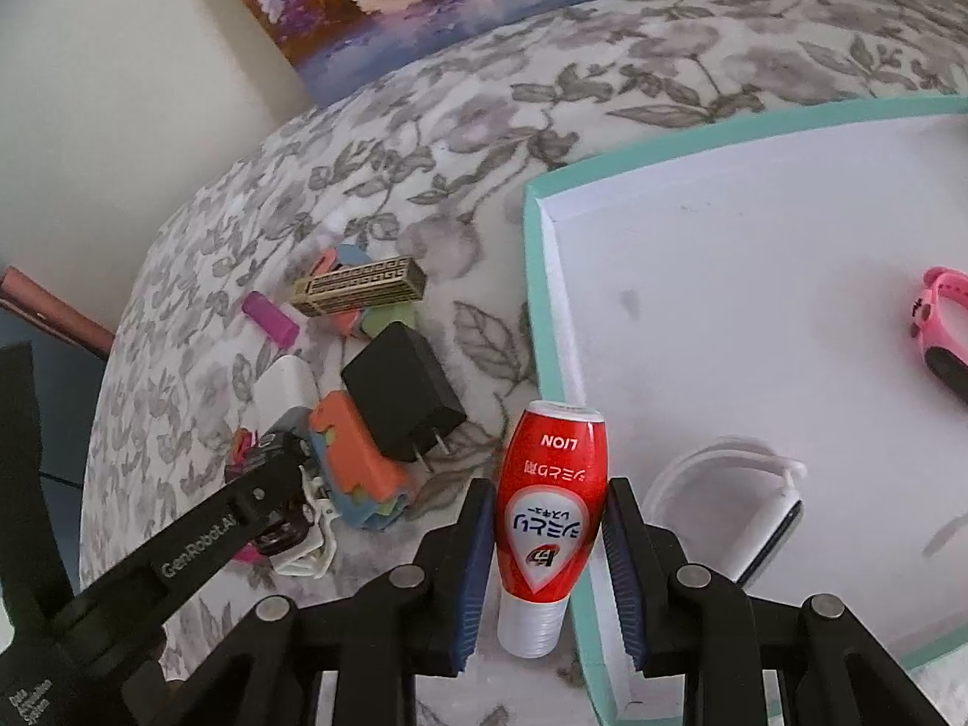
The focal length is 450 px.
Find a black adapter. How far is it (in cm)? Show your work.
Pixel: (398, 386)
Opposite edges: (373, 339), (432, 448)
Size in pixels = sqrt((432 - 373)^2 + (448 - 339)^2) = 124 px
True size ≈ 5.8 cm
Depth = focal length * true size / size in pixels = 450 * 5.8 / 124 = 21.0 cm
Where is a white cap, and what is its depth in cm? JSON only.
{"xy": [529, 628], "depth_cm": 11.4}
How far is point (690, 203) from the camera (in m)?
0.199
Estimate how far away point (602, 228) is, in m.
0.211
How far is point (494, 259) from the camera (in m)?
0.232
